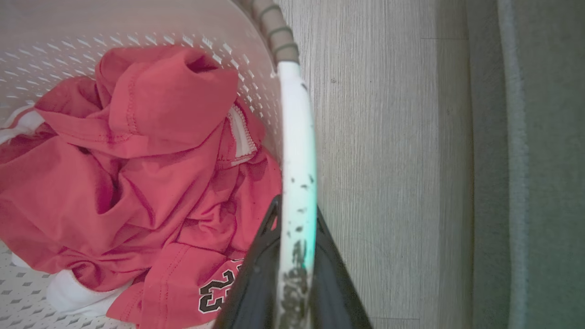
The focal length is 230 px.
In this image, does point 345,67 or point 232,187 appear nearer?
point 232,187

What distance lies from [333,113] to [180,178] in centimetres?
16.9

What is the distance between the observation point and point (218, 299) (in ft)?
0.541

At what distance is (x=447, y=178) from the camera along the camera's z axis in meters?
0.238

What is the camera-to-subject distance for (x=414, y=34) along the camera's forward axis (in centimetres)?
24.9

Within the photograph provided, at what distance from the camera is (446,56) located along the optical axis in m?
0.246

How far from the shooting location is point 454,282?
23.1 cm

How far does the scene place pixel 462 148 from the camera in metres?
0.240

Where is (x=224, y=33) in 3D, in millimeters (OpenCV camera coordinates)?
(-37, -73, 124)

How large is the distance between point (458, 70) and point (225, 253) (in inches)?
12.00

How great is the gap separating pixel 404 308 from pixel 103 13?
13.58 inches

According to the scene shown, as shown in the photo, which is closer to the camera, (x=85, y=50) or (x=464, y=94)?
(x=85, y=50)

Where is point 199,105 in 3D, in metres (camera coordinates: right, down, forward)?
(-0.059, -0.037, 0.143)

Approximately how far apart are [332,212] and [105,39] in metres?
0.237

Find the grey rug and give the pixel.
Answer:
(539, 160)

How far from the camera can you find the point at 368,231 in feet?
0.780

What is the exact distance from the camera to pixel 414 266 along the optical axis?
0.759 ft

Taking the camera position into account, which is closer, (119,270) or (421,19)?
(119,270)
